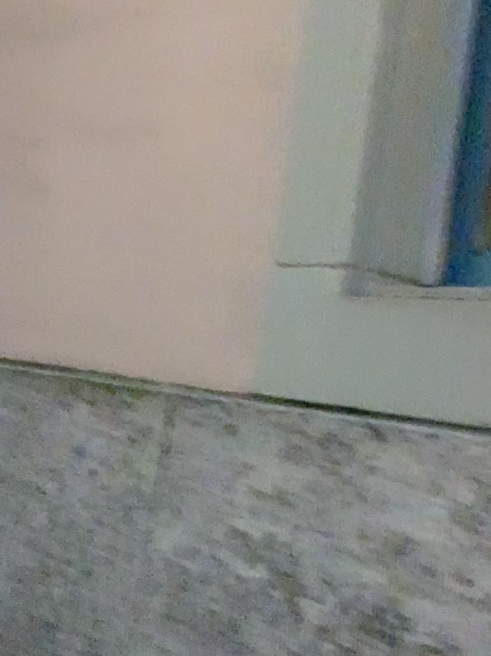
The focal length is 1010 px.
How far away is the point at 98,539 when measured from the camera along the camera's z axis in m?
1.49

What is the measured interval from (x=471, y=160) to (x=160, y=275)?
1.59ft

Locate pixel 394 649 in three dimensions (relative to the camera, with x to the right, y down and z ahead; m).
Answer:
(0.16, 0.35, 1.09)

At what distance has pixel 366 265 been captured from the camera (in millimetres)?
1256

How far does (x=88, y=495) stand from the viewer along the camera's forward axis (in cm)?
152

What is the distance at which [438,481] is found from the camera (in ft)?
3.55

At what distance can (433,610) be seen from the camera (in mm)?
1059

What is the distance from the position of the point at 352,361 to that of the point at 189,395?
11.2 inches

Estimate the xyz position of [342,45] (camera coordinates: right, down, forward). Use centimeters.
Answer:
(13, -37, 131)

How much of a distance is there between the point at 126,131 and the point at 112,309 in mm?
285

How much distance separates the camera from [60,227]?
1.72 meters

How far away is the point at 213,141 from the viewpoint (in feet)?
4.81

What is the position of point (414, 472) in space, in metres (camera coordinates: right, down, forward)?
(0.19, 0.16, 1.10)

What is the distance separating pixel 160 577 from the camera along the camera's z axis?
4.52 feet

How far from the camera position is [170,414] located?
1.41 m
